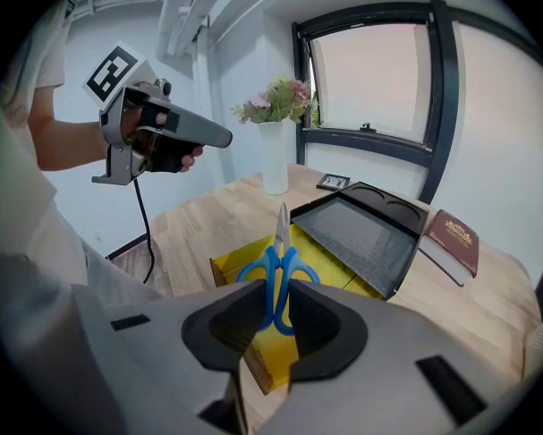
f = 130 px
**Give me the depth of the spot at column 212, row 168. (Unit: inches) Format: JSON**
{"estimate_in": 49.6}

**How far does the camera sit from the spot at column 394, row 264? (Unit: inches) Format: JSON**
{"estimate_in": 5.8}

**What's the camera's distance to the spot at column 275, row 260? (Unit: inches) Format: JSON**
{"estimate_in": 4.7}

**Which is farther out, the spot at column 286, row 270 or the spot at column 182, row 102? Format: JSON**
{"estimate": "spot at column 182, row 102"}

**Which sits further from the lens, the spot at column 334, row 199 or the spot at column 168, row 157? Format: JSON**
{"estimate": "spot at column 334, row 199"}

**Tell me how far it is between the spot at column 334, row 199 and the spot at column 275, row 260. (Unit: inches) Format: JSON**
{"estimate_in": 9.6}

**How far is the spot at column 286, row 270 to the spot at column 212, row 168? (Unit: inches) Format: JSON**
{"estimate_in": 55.3}

